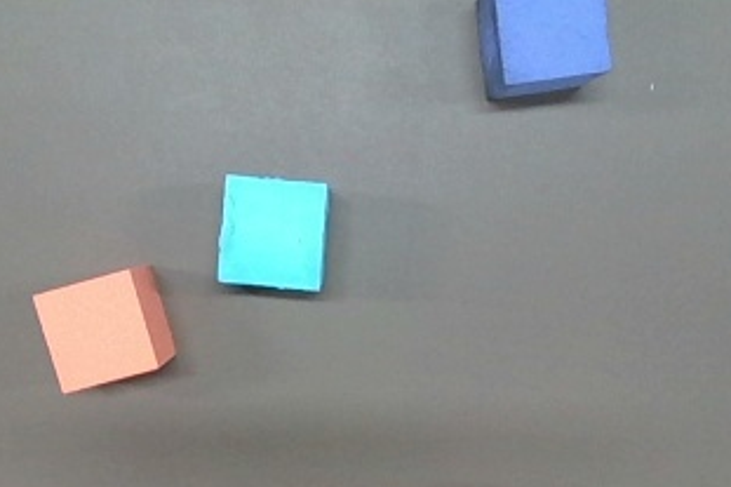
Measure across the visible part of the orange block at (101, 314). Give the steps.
Real size ≈ 5.9 cm
Edges: (92, 278), (119, 378)
Size in pixels = √((119 − 92)² + (378 − 278)²) = 104 px
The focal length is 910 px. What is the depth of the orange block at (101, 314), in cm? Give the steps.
Depth = focal length × real size ÷ size in pixels = 910 × 5.9 ÷ 104 = 51.6 cm
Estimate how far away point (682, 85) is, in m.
0.55
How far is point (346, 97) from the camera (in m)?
0.56
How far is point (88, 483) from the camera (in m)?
0.60
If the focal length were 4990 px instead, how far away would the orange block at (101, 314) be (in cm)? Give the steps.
Depth = focal length × real size ÷ size in pixels = 4990 × 5.9 ÷ 104 = 283.1 cm
